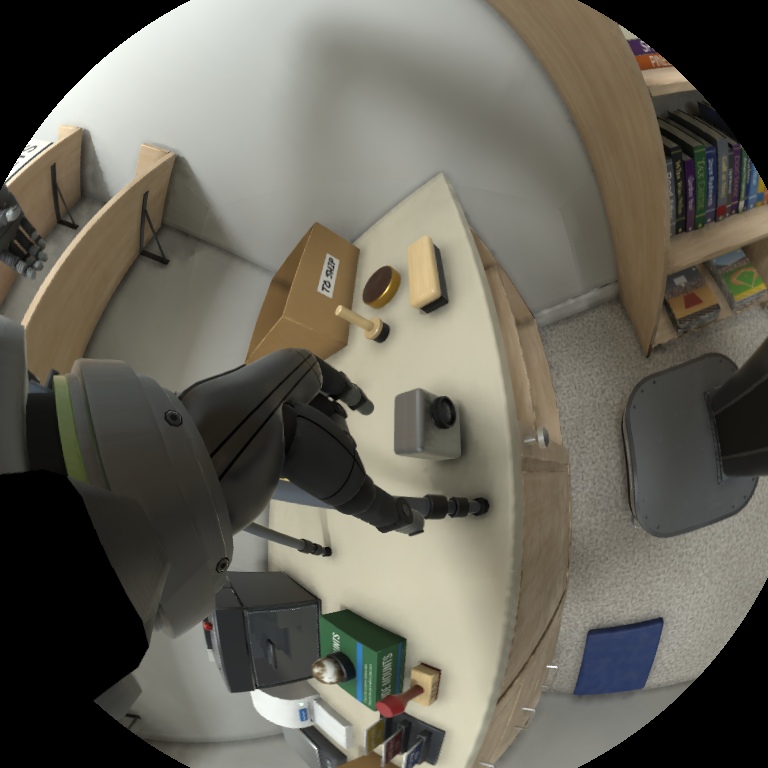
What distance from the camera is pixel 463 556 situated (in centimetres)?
20.9

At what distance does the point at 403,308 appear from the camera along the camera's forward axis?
1.302ft

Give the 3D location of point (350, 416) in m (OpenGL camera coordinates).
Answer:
(-0.054, -0.053, -0.417)

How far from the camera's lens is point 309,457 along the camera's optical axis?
2.88 inches

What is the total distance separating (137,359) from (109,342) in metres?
0.098

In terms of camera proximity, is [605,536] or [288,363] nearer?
[288,363]

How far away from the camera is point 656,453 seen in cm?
37.8

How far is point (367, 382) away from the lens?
1.342ft

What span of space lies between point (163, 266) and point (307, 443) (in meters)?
0.821

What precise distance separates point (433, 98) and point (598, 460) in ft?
3.712

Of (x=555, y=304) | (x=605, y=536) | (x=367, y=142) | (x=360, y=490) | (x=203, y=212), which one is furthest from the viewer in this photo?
(x=555, y=304)

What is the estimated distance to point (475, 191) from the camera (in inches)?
19.50

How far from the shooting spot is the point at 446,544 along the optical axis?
22.7 cm

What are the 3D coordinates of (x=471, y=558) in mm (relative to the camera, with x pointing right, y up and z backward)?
(85, -169, -202)

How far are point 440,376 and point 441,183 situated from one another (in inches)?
17.56

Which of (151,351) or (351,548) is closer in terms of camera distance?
(351,548)

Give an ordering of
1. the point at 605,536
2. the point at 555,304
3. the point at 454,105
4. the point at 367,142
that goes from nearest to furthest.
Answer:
the point at 454,105
the point at 367,142
the point at 605,536
the point at 555,304

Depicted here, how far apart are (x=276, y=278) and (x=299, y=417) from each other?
0.759 m

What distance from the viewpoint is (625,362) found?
0.660 metres

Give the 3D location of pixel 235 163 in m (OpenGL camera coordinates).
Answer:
(-0.364, 0.541, -0.396)

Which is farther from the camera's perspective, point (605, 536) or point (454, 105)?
point (605, 536)

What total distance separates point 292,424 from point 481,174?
0.687 meters

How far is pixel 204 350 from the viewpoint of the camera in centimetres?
56.3
